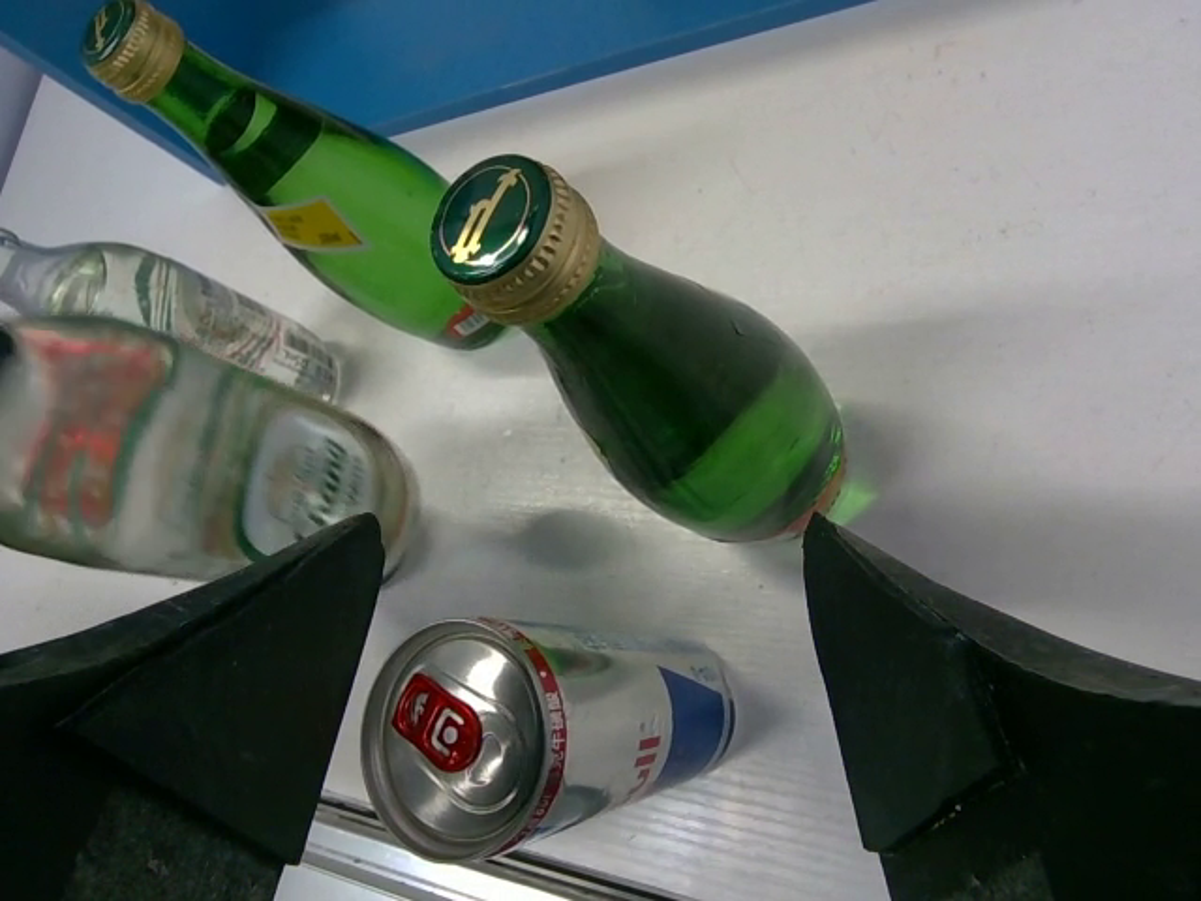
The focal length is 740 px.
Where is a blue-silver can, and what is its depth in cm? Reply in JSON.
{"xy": [545, 723], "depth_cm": 15.7}
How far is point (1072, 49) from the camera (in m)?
0.276
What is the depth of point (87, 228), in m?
0.588
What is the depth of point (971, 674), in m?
0.078
